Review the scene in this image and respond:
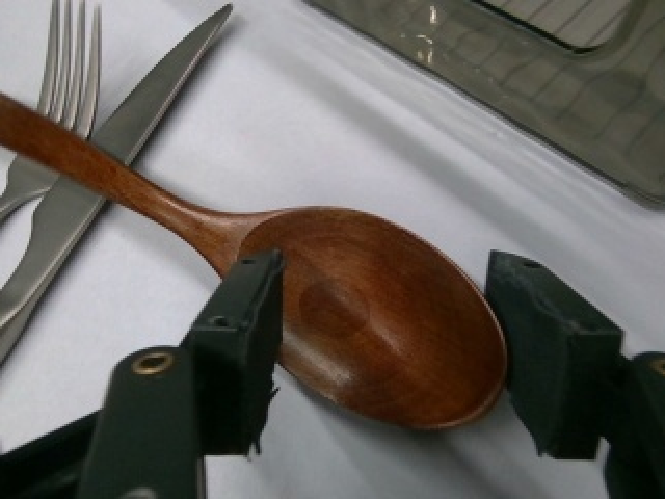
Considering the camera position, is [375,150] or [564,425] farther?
[375,150]

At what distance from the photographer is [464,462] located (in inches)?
3.82

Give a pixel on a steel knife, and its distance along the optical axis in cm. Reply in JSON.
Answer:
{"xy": [142, 119], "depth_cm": 14.3}

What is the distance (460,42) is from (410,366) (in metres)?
0.089

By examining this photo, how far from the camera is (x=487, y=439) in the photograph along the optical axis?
0.099 meters

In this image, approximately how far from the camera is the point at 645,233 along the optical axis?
0.115 meters

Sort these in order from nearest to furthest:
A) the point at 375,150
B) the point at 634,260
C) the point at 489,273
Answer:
the point at 489,273 → the point at 634,260 → the point at 375,150

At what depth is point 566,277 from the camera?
0.371 ft

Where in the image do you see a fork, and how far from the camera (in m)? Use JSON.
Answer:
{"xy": [13, 196], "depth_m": 0.141}

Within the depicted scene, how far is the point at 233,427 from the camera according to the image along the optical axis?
6.7 centimetres

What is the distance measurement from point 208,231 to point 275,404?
0.042 metres

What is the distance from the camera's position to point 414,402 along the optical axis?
79mm

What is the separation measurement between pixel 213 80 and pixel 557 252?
0.397ft

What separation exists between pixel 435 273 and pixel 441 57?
0.079 meters

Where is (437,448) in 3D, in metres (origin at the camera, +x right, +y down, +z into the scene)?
(0.023, 0.043, 0.098)

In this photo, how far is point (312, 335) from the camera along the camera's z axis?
92 mm

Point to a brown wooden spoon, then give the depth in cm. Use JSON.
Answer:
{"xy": [366, 312], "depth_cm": 9.6}

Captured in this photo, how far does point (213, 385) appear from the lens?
0.066m

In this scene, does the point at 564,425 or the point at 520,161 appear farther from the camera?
the point at 520,161

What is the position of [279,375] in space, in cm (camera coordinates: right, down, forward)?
(-1.3, 3.0, 10.7)
